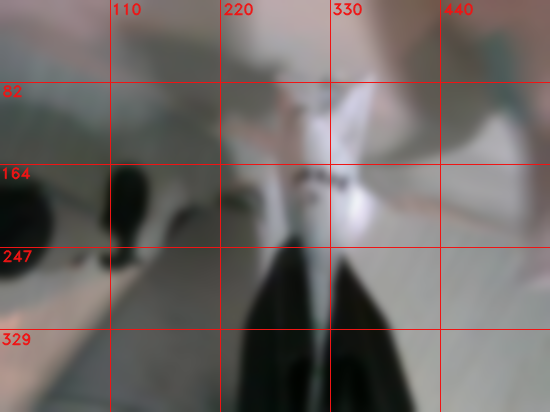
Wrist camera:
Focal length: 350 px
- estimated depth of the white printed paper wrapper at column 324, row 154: 3.1 in.
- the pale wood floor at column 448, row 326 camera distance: 27.0 in.
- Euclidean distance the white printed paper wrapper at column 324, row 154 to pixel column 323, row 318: 1.4 in.
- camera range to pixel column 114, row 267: 24.5 in.
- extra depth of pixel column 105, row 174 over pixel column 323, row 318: 21.2 in.
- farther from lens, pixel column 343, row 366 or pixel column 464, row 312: Pixel column 464, row 312.
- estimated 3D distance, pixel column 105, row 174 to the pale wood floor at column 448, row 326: 27.8 in.
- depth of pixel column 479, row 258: 26.1 in.
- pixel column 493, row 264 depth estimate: 26.2 in.
